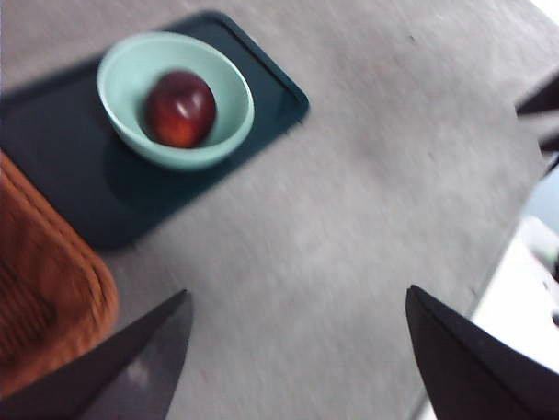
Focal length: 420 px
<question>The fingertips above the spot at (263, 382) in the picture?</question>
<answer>yes</answer>
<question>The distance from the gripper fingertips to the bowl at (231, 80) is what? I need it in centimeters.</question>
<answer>30.5</answer>
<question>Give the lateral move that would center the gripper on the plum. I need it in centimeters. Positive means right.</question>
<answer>-10.0</answer>
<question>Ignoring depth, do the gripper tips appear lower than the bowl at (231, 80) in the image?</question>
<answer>yes</answer>
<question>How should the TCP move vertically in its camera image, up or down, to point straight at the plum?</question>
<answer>up</answer>
